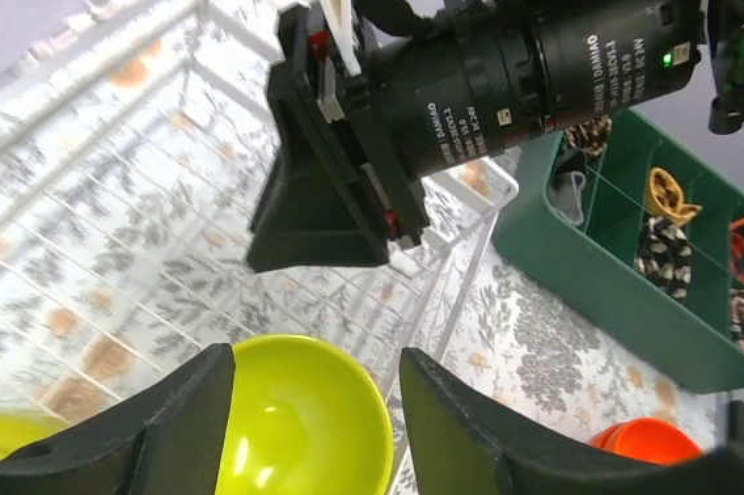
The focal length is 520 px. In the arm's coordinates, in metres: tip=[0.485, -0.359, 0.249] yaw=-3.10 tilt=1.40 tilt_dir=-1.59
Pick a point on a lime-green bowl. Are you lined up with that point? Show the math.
Lime-green bowl: at (308, 453)
Where the gripper would land, going straight down: (201, 479)
Offset right in the picture ≈ 0.047 m
Offset up in the picture ≈ 0.005 m
Picture right, in the arm's axes = (cos(yaw), sin(yaw)) = (cos(-3.10), sin(-3.10)) = (-0.999, -0.042)
Picture up, in the arm's axes = (-sin(yaw), cos(yaw)) = (0.042, -0.999)
Move = offset right * picture right + offset up * picture up = 0.047 * (-0.999, -0.042) + 0.005 * (0.042, -0.999) = (-0.047, -0.007) m
New position = tip + move = (0.485, -0.359) + (-0.047, -0.007) = (0.438, -0.366) m
Distance to move = sqrt((-0.047)^2 + (-0.007)^2) = 0.048 m
Lined up (within 0.02 m)? 0.048 >= 0.02, so no
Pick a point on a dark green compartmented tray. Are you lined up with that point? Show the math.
Dark green compartmented tray: at (582, 263)
Where the gripper would land, going straight down: (201, 479)
Offset right in the picture ≈ 0.309 m
Offset up in the picture ≈ 0.195 m
Picture right, in the arm's axes = (cos(yaw), sin(yaw)) = (cos(-3.10), sin(-3.10)) = (-0.999, -0.042)
Picture up, in the arm's axes = (-sin(yaw), cos(yaw)) = (0.042, -0.999)
Move = offset right * picture right + offset up * picture up = 0.309 * (-0.999, -0.042) + 0.195 * (0.042, -0.999) = (-0.301, -0.208) m
New position = tip + move = (0.485, -0.359) + (-0.301, -0.208) = (0.184, -0.567) m
Distance to move = sqrt((-0.301)^2 + (-0.208)^2) = 0.366 m
Lined up (within 0.02 m)? 0.366 >= 0.02, so no
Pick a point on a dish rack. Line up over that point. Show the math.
Dish rack: at (81, 208)
Where the gripper would land, going straight down: (201, 479)
Offset right in the picture ≈ -0.111 m
Offset up in the picture ≈ 0.180 m
Picture right, in the arm's axes = (cos(yaw), sin(yaw)) = (cos(-3.10), sin(-3.10)) = (-0.999, -0.042)
Picture up, in the arm's axes = (-sin(yaw), cos(yaw)) = (0.042, -0.999)
Move = offset right * picture right + offset up * picture up = -0.111 * (-0.999, -0.042) + 0.180 * (0.042, -0.999) = (0.118, -0.175) m
New position = tip + move = (0.485, -0.359) + (0.118, -0.175) = (0.603, -0.534) m
Distance to move = sqrt(0.118^2 + (-0.175)^2) = 0.211 m
Lined up to begin with (within 0.02 m)? 0.211 >= 0.02, so no
